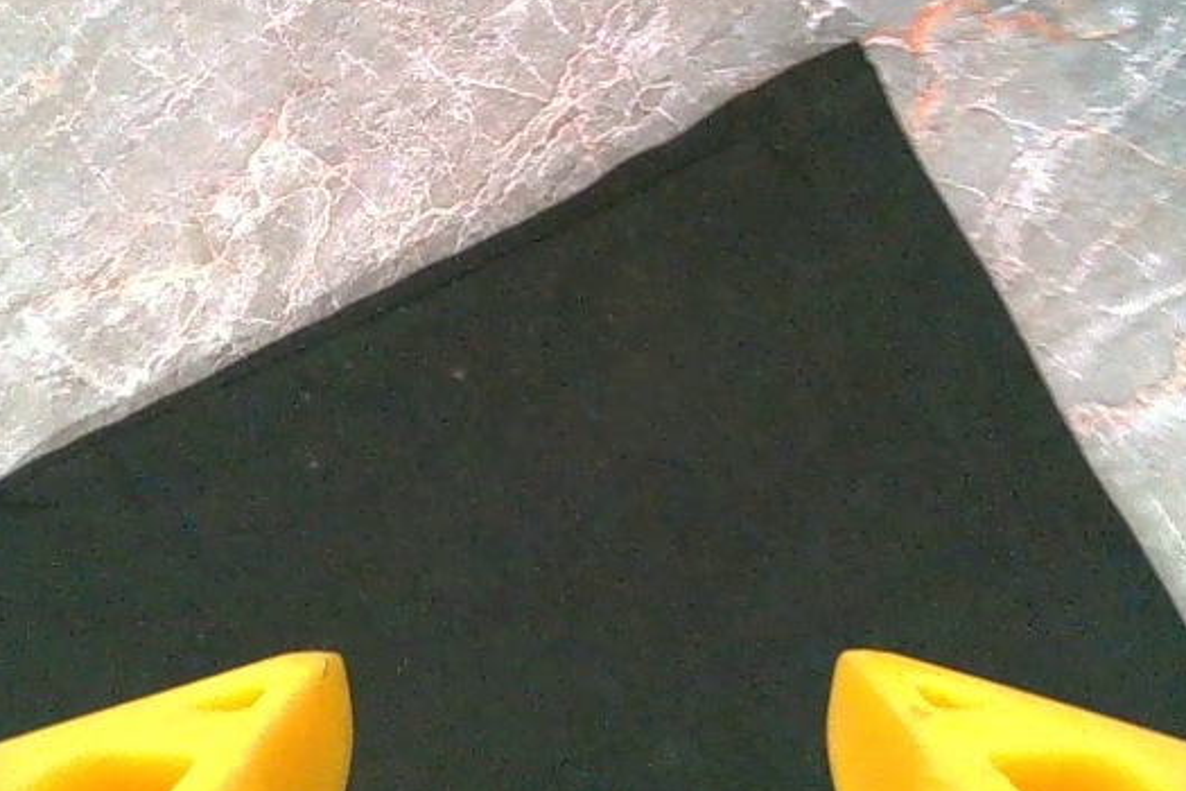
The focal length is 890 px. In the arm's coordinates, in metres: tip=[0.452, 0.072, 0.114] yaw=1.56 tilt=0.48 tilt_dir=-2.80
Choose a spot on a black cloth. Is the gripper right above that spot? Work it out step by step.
Black cloth: pixel (719, 430)
Going straight down, the gripper lands at: (666, 526)
Error right in the picture ≈ 0.011 m
Error up in the picture ≈ 0.020 m
Picture right, in the arm's axes = (cos(yaw), sin(yaw)) = (cos(1.56), sin(1.56)) = (0.011, 1.000)
Picture up, in the arm's axes = (-sin(yaw), cos(yaw)) = (-1.000, 0.011)
Move = error right × picture right + error up × picture up = 0.011 × (0.011, 1.000) + 0.020 × (-1.000, 0.011) = (-0.020, 0.011) m
New position = tip + move = (0.452, 0.072) + (-0.020, 0.011) = (0.432, 0.083) m
Distance to move = √((-0.020)² + 0.011²) = 0.023 m
Lined up (within 0.02 m)? 0.023 ≥ 0.02, so no
